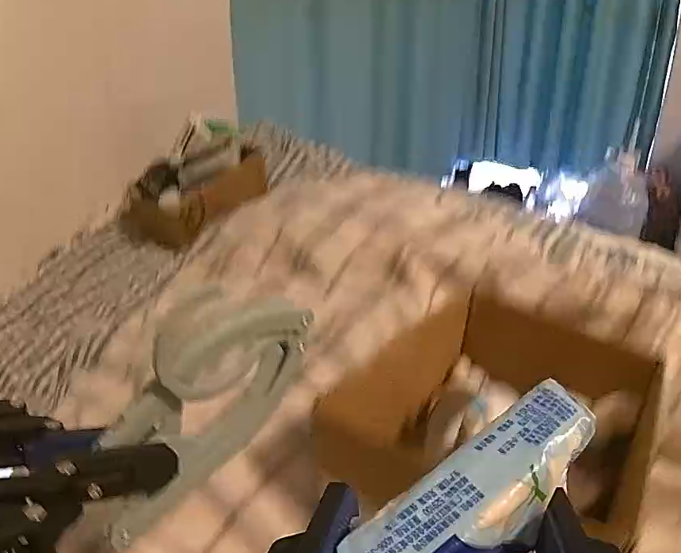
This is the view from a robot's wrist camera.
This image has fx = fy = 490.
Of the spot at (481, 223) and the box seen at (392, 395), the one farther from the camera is the spot at (481, 223).
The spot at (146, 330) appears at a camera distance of 49.5 cm.
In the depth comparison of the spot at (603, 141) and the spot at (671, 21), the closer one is the spot at (671, 21).
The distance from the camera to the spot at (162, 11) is 82.7 cm.
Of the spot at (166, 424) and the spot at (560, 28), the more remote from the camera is the spot at (560, 28).
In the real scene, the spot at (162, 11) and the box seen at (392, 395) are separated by 89.1 cm, point to point.
